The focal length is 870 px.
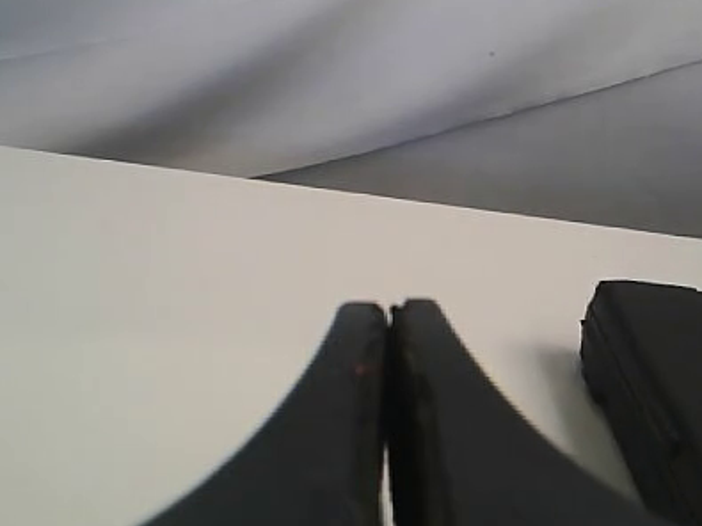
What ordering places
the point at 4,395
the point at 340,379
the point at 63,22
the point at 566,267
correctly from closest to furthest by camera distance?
the point at 340,379
the point at 4,395
the point at 566,267
the point at 63,22

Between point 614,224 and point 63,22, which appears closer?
point 63,22

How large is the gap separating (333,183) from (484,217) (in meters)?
0.28

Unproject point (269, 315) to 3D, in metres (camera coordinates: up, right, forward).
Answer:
(-0.030, -0.048, 0.524)

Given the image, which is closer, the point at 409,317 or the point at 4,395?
the point at 409,317

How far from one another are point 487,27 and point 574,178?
198 mm

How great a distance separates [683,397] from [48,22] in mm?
686

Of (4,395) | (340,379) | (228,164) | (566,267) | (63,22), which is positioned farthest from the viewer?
(228,164)

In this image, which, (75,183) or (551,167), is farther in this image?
(551,167)

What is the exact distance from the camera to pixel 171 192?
0.65 metres

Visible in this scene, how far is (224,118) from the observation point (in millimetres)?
890

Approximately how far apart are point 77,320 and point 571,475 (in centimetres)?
45.1

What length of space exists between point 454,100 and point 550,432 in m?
0.49

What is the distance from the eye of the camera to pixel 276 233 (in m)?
0.61

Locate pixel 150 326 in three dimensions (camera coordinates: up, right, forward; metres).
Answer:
(-0.034, -0.112, 0.499)

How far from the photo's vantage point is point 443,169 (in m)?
0.93

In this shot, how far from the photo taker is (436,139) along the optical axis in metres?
0.91

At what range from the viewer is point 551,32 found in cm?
85.5

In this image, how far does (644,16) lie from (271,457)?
868 millimetres

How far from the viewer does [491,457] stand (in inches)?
3.12

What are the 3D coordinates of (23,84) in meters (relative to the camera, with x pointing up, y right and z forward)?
(0.178, -0.325, 0.872)

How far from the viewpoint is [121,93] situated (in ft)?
2.87

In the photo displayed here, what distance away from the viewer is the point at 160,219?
1.990 ft
